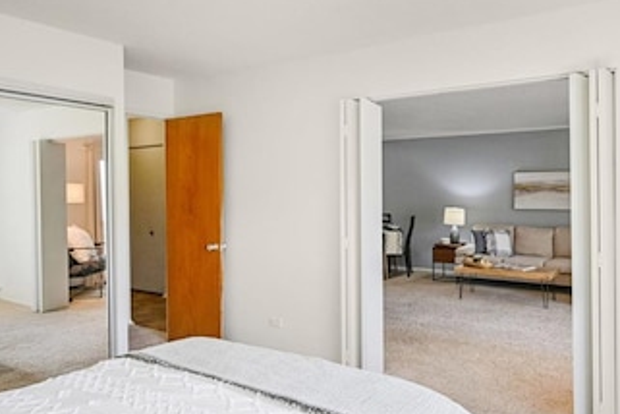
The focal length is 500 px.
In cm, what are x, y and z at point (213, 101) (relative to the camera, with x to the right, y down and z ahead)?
(-80, -95, 468)

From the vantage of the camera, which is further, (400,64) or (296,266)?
(296,266)

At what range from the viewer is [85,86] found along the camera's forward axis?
370cm

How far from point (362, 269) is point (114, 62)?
7.51ft

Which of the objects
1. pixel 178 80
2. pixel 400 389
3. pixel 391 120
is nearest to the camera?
pixel 400 389

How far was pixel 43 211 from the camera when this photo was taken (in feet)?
11.8

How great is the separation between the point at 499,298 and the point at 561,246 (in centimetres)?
137

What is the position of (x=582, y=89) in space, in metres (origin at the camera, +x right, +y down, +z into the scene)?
(1.54, -0.66, 2.55)

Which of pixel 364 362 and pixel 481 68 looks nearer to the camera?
pixel 481 68

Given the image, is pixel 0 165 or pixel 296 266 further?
pixel 296 266

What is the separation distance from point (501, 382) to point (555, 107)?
358 cm

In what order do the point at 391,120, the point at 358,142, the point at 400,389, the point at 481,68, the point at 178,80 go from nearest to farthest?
the point at 400,389
the point at 481,68
the point at 358,142
the point at 178,80
the point at 391,120

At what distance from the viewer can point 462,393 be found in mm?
3335

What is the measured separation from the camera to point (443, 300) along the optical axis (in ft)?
20.7

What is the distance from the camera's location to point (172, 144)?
4817mm

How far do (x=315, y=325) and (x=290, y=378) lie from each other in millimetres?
1917

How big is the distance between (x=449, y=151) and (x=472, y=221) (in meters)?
1.25

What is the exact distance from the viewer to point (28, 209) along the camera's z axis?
3528 mm

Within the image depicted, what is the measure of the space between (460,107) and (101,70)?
3.83m

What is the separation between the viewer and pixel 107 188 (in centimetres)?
386

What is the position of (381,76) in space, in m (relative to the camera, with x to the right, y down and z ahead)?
(0.54, -0.94, 3.53)

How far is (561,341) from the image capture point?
433cm

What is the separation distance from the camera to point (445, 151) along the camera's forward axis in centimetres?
826
